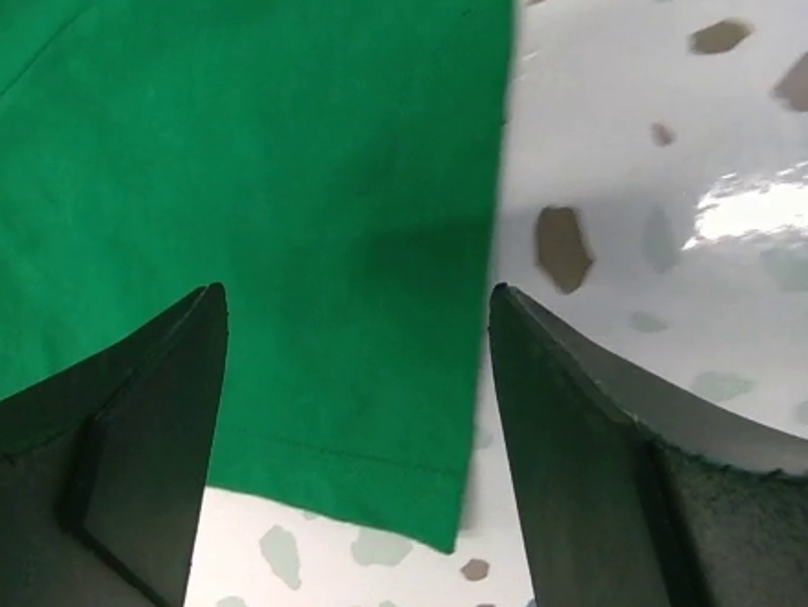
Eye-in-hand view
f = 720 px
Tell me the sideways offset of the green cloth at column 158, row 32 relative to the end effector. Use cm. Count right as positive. -4.8
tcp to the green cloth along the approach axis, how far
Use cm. 6.4
